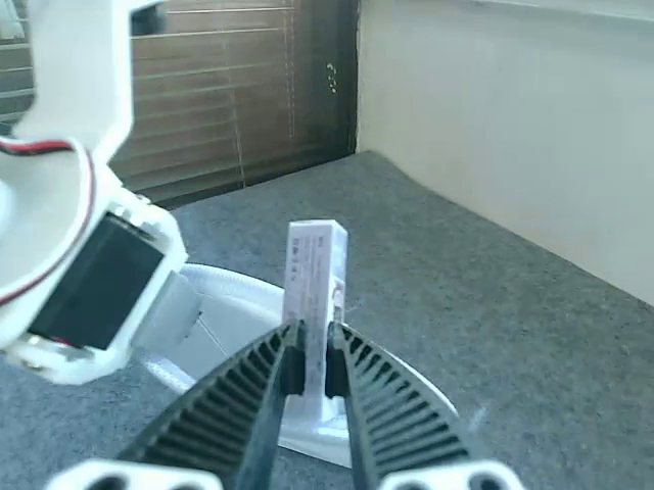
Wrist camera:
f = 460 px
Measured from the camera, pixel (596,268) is 17.7 inches away.
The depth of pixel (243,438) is 3.4 inches.
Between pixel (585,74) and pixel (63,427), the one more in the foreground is pixel (63,427).
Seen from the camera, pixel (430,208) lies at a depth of 21.6 inches.
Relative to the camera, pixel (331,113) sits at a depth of 26.5 inches.
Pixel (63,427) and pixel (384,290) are 10.4 inches apart.
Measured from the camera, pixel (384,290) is 16.5 inches away.
